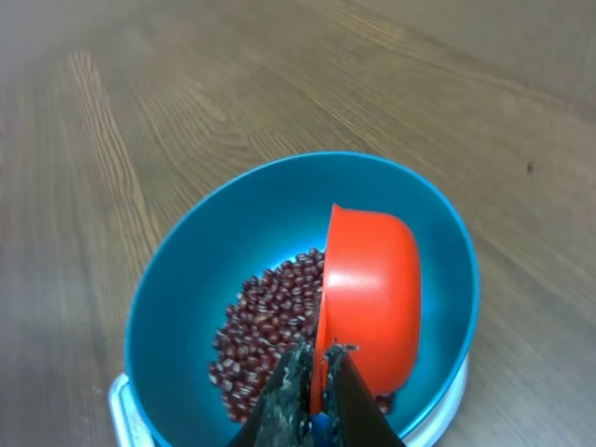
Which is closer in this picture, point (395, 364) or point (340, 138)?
point (395, 364)

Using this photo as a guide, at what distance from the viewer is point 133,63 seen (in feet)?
2.237

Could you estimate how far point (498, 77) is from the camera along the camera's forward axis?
0.394 meters

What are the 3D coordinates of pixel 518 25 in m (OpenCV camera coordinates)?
(0.202, -0.181, 0.352)

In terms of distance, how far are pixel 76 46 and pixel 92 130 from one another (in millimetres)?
356

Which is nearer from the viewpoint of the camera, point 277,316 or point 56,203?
point 277,316

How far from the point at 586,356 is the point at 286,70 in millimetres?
448

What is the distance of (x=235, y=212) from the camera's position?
253 millimetres

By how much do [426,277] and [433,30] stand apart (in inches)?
14.37

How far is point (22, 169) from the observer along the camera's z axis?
1.825 ft

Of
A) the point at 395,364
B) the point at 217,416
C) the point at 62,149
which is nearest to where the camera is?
the point at 395,364

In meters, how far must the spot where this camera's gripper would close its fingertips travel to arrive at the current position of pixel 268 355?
0.137

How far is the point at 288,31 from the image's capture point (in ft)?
1.948

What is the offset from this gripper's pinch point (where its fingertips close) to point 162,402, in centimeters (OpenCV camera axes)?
(-6.7, 4.6, 8.9)

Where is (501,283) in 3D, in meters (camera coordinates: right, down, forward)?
(0.137, 0.041, 0.262)

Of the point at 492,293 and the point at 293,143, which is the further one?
the point at 293,143

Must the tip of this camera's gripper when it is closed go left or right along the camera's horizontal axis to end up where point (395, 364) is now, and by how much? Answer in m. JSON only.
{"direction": "right", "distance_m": 0.022}

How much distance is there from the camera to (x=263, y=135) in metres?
0.445

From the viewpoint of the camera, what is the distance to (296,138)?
426 millimetres

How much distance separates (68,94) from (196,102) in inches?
11.05

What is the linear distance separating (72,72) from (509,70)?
70.6 centimetres

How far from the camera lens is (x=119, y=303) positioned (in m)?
0.352

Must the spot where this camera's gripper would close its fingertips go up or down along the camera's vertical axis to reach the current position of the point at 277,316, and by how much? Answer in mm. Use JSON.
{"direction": "down", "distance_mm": 20}

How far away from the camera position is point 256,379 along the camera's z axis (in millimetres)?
219

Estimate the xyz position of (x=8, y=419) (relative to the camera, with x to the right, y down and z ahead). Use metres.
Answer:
(-0.213, 0.145, 0.313)

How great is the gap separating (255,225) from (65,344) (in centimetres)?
20.6

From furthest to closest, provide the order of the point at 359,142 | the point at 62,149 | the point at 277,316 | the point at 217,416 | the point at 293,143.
the point at 62,149
the point at 293,143
the point at 359,142
the point at 277,316
the point at 217,416
